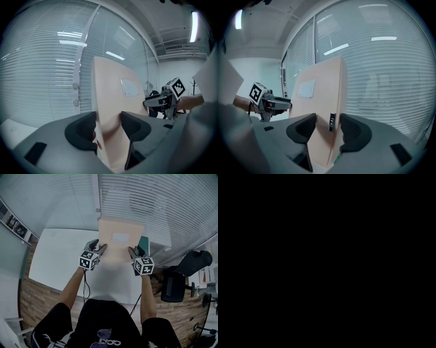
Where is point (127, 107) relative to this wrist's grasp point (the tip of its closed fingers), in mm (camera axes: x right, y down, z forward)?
(37, -3, 3)

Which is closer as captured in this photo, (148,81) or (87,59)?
(87,59)

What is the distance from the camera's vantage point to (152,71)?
1101 mm

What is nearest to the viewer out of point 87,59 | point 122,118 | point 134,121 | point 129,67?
point 134,121

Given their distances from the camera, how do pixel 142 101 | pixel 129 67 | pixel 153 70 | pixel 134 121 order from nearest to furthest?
pixel 134 121 → pixel 142 101 → pixel 129 67 → pixel 153 70

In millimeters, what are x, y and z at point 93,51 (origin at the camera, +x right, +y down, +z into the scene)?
(-109, -257, 325)

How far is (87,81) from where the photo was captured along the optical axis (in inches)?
12.30

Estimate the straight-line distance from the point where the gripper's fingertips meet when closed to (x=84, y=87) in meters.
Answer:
0.258

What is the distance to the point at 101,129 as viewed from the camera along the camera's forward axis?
7.4cm

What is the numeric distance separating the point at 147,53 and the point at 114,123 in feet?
4.742

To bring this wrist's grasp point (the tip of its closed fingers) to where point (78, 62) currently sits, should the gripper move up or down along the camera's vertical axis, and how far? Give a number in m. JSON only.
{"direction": "up", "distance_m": 0.194}

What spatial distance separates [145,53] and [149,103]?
3.850 ft

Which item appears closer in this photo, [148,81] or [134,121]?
[134,121]

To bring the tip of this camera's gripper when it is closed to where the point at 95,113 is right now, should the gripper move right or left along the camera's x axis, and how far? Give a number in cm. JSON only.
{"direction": "left", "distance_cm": 3.3}

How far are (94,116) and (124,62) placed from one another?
53.9 centimetres

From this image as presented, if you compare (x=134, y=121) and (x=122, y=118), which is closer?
(x=134, y=121)

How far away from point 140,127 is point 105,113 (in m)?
0.062

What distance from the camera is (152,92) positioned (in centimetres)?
81.7

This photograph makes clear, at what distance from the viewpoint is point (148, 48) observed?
1.011 metres

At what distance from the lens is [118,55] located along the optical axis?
0.448 metres

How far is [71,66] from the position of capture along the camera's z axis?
25.6cm

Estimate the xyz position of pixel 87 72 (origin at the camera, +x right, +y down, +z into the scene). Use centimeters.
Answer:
(-13.7, -9.1, 31.4)

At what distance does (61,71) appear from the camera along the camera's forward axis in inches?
8.92

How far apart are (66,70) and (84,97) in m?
0.200

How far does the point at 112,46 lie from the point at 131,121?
548 mm

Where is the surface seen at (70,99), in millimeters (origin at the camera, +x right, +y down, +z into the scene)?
(-230, 76, 261)

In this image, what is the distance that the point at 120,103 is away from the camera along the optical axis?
10.7 cm
